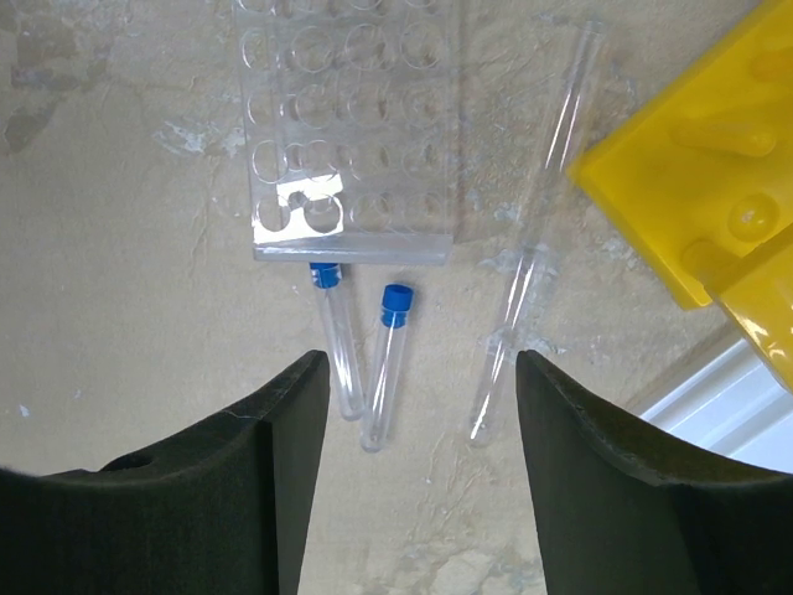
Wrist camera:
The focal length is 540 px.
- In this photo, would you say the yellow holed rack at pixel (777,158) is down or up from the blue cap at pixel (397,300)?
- up
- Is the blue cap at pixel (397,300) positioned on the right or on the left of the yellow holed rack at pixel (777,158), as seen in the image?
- left
